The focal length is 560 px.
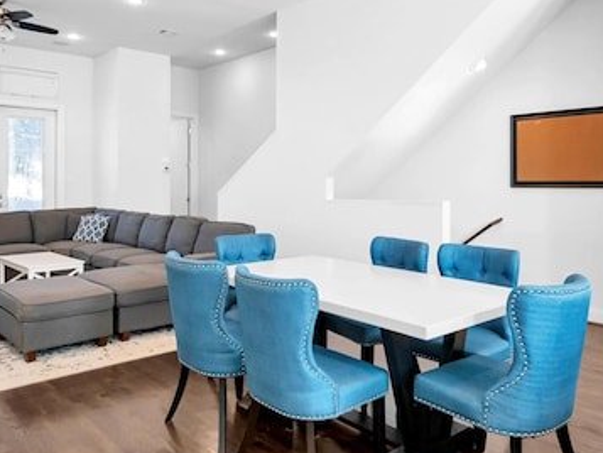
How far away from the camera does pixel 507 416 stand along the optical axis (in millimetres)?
2009

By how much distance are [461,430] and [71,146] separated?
25.4 ft

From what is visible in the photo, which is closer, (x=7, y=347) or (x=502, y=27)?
(x=7, y=347)

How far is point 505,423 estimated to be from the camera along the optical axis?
2016 millimetres

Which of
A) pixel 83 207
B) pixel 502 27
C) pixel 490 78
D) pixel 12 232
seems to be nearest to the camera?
pixel 502 27

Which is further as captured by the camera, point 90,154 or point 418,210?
point 90,154

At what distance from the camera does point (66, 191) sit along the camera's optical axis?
28.4 ft

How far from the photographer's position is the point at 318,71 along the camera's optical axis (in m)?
5.96

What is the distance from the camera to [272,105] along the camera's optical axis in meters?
8.35

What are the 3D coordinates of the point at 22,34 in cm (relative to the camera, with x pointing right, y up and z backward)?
(-377, 259, -739)

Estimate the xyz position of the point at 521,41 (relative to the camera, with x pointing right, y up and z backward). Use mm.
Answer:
(2095, 1772, -5387)

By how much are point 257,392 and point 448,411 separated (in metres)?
0.74

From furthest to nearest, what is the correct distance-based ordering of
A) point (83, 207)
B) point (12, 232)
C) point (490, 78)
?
point (83, 207) > point (12, 232) > point (490, 78)

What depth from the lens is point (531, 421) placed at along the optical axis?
201 centimetres

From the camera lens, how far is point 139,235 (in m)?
6.94

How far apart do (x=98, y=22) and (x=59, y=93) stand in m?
2.10

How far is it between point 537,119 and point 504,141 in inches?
16.3

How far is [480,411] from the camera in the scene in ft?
6.73

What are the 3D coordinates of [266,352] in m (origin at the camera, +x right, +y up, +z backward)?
(-0.14, -0.48, -2.18)

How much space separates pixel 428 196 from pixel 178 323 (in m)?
4.36

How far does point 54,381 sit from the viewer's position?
352 centimetres

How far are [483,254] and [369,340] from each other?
2.52 ft

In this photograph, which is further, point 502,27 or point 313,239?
point 313,239
